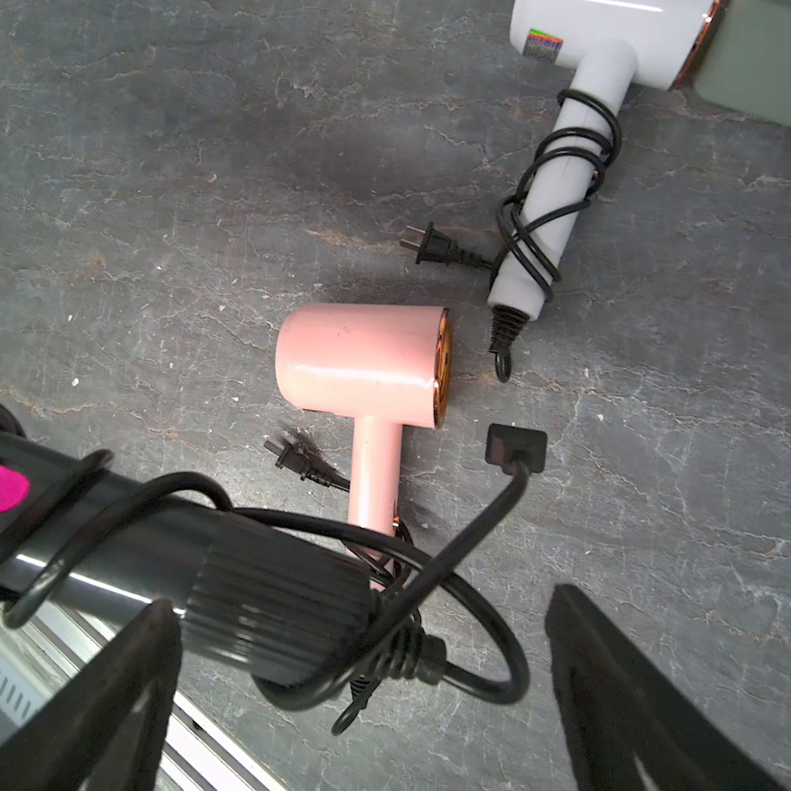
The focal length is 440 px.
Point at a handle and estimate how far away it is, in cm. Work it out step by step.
Pixel: (376, 435)
Endpoints: (351, 474), (399, 477)
Size in the image = √((399 − 351)² + (477 − 474)²) = 48 px
True size ≈ 3.2 cm
Depth = focal length × true size ÷ size in the image = 440 × 3.2 ÷ 48 = 29.3 cm
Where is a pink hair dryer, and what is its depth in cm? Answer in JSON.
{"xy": [362, 358], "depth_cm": 27.7}
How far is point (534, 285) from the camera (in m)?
0.276
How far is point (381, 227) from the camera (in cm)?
35.4
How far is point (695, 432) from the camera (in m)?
0.288
